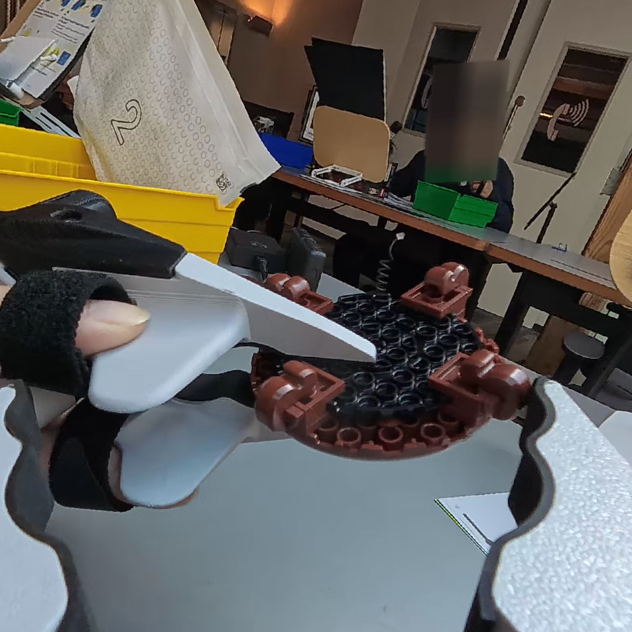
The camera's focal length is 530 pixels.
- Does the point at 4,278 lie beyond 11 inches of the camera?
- No
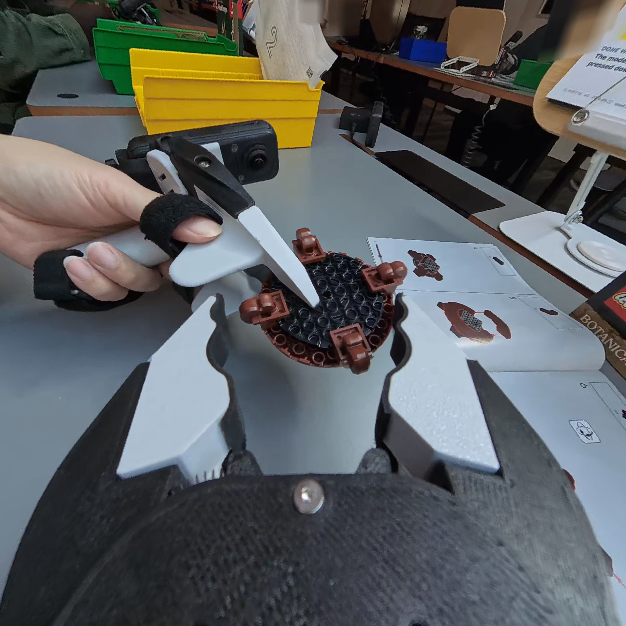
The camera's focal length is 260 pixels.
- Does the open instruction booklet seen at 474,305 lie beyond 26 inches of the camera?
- No
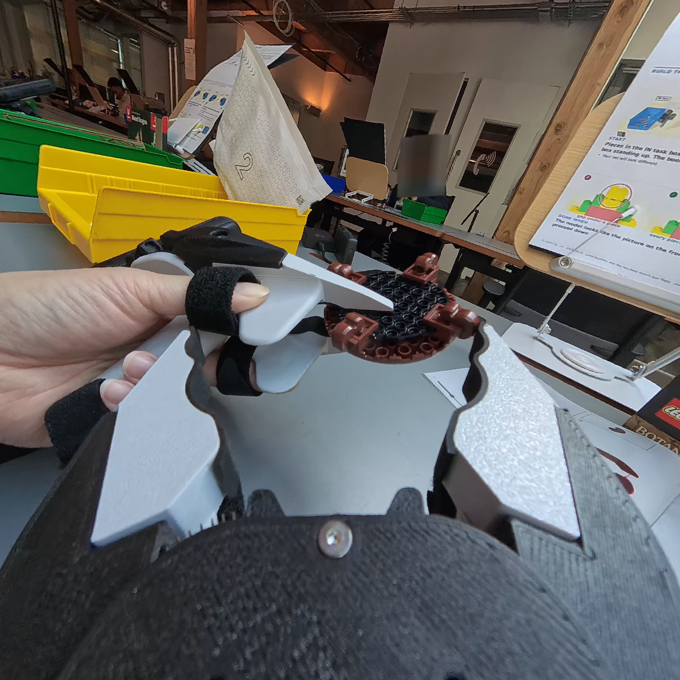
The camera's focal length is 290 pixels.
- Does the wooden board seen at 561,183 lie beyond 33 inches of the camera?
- No
